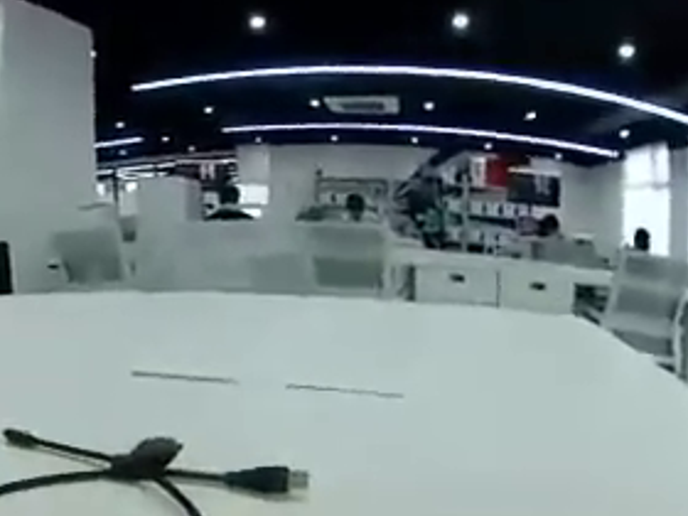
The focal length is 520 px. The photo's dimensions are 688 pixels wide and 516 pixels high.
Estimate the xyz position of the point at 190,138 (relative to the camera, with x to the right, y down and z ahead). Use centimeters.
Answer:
(-172.2, -146.7, 588.5)

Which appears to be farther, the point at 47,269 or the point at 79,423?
the point at 47,269

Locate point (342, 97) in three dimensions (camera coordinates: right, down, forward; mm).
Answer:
(80, -1929, 6040)

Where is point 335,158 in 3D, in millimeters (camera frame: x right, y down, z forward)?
(-58, -1200, 6212)

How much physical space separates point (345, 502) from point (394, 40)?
499.0 centimetres

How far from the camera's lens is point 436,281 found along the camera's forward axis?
8.039ft

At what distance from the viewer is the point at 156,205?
2518 mm

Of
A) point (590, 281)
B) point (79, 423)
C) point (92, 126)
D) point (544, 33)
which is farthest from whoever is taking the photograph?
point (544, 33)

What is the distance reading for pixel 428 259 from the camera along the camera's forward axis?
8.159 feet

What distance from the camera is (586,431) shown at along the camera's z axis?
1.429ft

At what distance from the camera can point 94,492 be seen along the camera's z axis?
10.74 inches

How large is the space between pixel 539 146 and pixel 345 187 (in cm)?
269.0

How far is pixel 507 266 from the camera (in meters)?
2.443

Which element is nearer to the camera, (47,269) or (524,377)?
(524,377)

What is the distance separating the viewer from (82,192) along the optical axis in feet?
10.449

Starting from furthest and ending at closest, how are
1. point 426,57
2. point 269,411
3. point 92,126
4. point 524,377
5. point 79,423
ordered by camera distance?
point 426,57 > point 92,126 > point 524,377 > point 269,411 > point 79,423

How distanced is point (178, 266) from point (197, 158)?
4.730 metres

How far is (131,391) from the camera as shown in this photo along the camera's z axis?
472 millimetres

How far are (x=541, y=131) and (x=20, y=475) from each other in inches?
277.40

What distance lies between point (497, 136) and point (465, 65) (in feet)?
5.293

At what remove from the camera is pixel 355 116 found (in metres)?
6.065

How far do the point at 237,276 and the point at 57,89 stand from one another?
2529mm

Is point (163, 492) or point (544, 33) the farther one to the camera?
point (544, 33)
